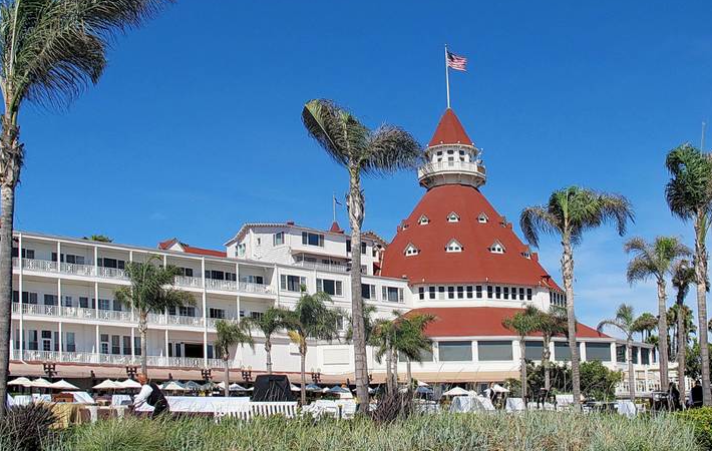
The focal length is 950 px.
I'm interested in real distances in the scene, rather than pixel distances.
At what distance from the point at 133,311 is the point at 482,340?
97.5ft

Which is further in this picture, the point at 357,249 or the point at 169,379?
the point at 169,379

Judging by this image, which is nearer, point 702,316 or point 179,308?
point 702,316

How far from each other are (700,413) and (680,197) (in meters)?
13.3

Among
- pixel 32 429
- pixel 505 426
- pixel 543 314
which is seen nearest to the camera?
pixel 32 429

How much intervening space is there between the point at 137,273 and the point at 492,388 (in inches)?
936

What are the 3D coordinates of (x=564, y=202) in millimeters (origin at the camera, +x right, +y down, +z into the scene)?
(9289, -1007, 42349)

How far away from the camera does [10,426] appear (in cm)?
1502

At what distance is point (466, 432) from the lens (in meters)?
17.2

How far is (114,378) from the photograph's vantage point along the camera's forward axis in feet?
201

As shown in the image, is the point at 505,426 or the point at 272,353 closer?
the point at 505,426

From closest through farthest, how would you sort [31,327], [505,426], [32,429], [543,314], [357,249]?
[32,429] → [505,426] → [357,249] → [31,327] → [543,314]

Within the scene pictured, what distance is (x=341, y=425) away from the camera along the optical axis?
17.6 metres

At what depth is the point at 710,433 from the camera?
65.8 ft

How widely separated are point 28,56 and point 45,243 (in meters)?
46.1

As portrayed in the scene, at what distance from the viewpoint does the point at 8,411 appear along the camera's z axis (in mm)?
15792

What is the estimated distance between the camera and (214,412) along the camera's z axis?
73.8 ft

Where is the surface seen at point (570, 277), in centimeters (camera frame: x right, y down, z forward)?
(951, 229, 4211)

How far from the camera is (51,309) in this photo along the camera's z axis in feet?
202

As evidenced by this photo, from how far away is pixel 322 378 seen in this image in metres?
73.9

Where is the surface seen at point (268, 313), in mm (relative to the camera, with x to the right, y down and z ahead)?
(-6068, 6069, 65781)

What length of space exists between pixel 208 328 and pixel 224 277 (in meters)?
5.53

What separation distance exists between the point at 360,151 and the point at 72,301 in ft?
128
